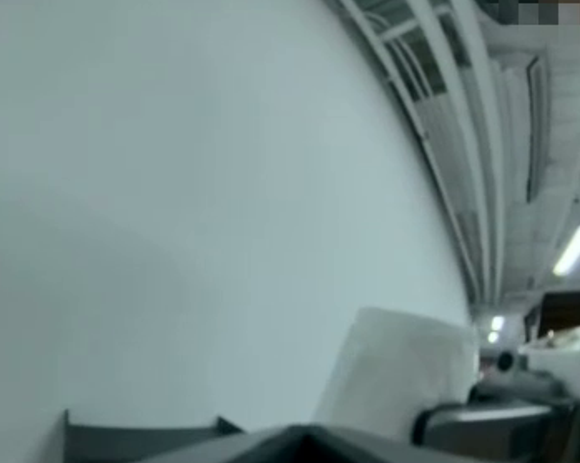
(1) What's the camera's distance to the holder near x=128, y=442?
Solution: About 14.4 cm
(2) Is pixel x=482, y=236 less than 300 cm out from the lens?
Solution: Yes
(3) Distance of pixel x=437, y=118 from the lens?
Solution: About 138.6 cm
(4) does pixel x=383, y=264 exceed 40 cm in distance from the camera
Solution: Yes
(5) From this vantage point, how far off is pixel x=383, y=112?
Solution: About 110.9 cm
